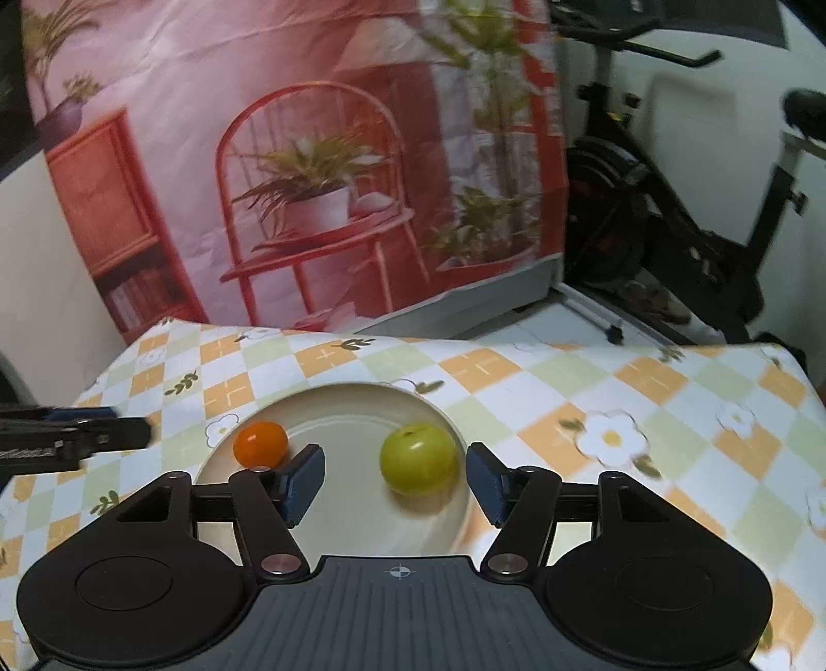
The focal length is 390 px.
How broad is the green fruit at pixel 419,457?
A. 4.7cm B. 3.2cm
A
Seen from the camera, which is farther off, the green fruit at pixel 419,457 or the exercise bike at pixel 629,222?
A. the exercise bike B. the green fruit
A
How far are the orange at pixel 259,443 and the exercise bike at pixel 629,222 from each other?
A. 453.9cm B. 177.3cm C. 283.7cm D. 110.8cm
D
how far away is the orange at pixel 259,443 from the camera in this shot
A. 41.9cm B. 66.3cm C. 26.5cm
C
